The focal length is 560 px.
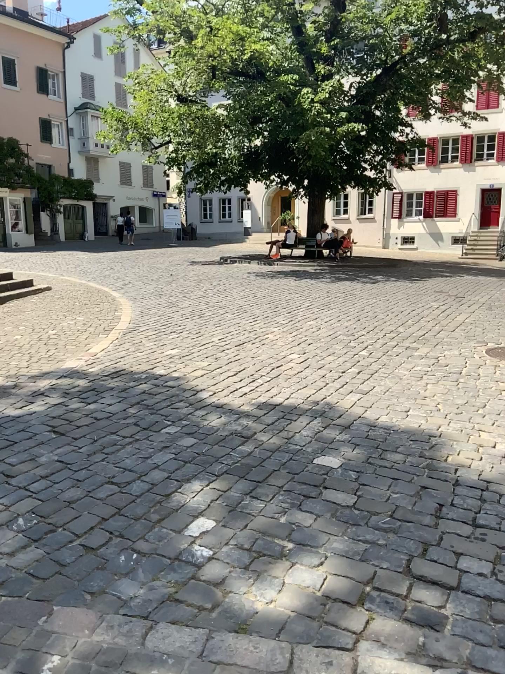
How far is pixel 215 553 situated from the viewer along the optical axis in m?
2.55

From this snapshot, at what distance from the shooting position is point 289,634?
204cm

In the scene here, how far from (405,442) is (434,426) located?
0.39 meters

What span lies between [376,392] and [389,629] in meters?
2.79

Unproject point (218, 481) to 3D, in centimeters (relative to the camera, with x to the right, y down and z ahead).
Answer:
(-20, 84, 322)

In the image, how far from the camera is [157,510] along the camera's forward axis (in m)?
2.92

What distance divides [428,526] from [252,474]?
3.40 ft

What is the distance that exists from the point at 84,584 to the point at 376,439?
215 cm

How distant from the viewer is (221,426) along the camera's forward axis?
13.3 feet

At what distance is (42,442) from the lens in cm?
377

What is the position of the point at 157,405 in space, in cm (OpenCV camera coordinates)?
(-77, 57, 450)

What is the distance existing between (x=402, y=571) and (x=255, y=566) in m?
0.63

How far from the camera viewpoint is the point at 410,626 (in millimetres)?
2096

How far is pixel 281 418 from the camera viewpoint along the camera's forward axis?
4.19 metres

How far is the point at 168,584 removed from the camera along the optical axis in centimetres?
233

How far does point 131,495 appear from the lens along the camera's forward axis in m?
3.08

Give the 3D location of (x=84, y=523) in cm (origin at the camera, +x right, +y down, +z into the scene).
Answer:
(-84, 94, 280)

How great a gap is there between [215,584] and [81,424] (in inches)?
84.1
